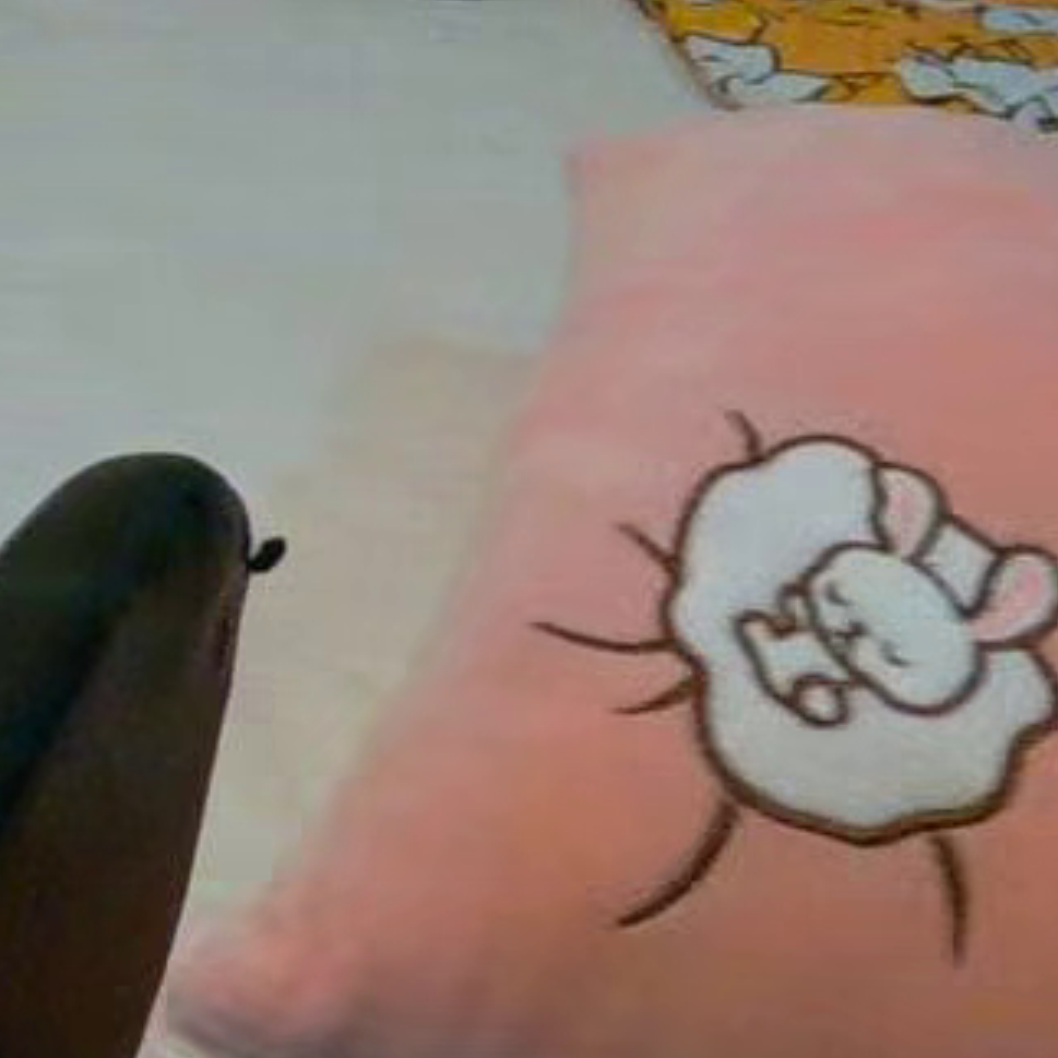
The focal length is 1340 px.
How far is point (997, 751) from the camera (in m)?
0.215
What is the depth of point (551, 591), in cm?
24.4
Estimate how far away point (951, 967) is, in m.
0.200
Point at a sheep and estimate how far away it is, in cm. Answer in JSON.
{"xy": [850, 643], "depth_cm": 22.9}
